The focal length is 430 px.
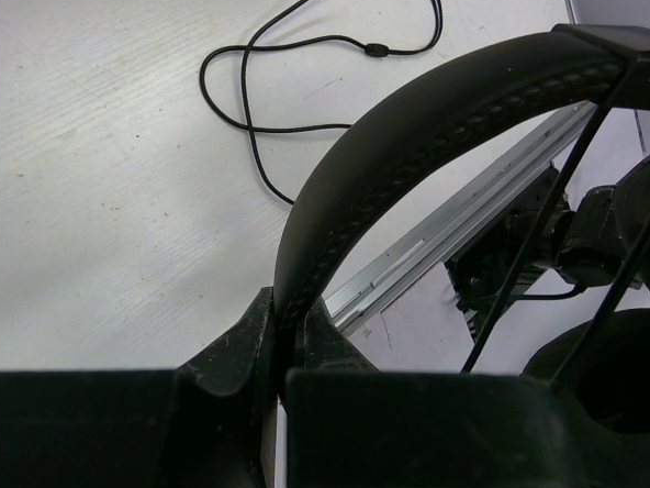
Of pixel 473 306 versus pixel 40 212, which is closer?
pixel 40 212

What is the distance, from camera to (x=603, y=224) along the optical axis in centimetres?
37.9

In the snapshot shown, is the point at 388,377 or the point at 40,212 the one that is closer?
the point at 388,377

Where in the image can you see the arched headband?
[427, 126]

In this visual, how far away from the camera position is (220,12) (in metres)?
0.309

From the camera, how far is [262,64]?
0.330m

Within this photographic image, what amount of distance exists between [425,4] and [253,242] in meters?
0.277

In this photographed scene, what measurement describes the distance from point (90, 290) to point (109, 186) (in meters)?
0.071

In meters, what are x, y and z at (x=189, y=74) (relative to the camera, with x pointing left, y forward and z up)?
(0.096, 0.302, 0.120)

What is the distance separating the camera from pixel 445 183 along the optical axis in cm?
44.1

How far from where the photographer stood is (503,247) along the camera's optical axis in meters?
0.483

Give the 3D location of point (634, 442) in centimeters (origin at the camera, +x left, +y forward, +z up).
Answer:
(-11.3, 15.9, -7.3)

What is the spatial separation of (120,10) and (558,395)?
32.7 centimetres

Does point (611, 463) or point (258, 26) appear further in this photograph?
point (258, 26)

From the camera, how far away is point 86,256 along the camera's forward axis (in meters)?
0.278

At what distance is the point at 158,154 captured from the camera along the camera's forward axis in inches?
11.66

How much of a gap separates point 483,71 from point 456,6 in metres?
0.404

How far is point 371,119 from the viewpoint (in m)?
0.102
